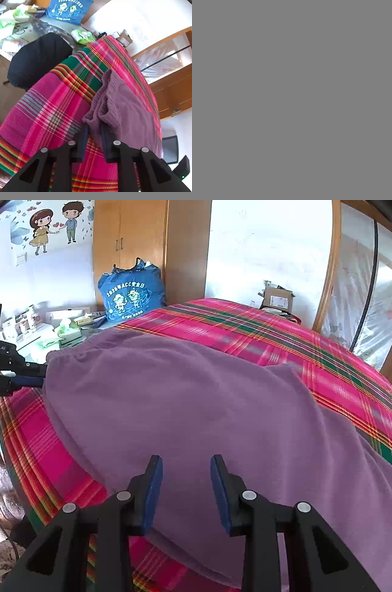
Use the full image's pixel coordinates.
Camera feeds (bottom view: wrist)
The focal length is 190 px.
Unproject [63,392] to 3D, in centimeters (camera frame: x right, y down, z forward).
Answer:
(-14.4, -0.7, 16.5)

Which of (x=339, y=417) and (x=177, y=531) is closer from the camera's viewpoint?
(x=177, y=531)

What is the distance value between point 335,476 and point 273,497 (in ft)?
0.250

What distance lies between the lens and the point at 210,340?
323mm

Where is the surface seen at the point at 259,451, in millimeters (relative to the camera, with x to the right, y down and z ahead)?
(52, 43, 137)

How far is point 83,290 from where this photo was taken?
4.008 ft

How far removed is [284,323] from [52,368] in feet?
1.940

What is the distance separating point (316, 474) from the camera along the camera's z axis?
122 millimetres

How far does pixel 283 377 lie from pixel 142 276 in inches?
30.05

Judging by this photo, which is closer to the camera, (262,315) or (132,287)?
(262,315)

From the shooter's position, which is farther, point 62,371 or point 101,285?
point 101,285

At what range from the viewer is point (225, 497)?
0.249 feet

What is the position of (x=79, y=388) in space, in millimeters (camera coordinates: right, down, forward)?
(-127, -11, 172)

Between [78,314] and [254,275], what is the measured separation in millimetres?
1339

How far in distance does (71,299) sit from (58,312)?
31.7cm

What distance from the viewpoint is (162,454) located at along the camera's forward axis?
0.432 ft

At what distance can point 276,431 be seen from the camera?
0.153 m

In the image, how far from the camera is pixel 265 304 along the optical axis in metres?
1.141

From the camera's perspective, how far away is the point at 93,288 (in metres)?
1.290

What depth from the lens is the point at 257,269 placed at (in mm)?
1127

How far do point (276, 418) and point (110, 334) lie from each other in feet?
0.844

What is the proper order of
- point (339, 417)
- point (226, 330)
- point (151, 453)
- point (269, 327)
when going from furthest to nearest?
point (269, 327)
point (226, 330)
point (339, 417)
point (151, 453)

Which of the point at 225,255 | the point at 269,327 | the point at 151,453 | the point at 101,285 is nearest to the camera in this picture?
the point at 151,453
